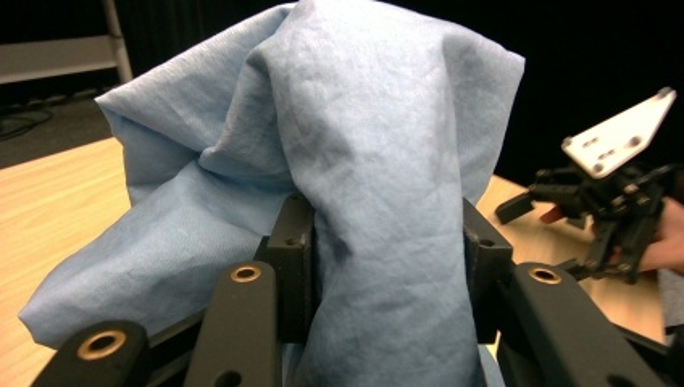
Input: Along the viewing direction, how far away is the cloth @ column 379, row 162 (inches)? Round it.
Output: Around 3 inches.
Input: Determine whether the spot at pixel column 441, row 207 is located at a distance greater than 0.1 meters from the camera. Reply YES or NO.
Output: NO.
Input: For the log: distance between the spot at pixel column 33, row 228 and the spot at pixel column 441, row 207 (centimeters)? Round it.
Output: Around 38 centimeters.
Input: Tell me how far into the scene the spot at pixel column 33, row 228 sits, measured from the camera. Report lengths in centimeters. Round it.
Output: Around 31 centimeters.
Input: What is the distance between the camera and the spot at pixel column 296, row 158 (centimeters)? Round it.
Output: Around 9 centimeters.
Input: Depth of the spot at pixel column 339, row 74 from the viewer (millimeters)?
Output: Around 81 millimeters.
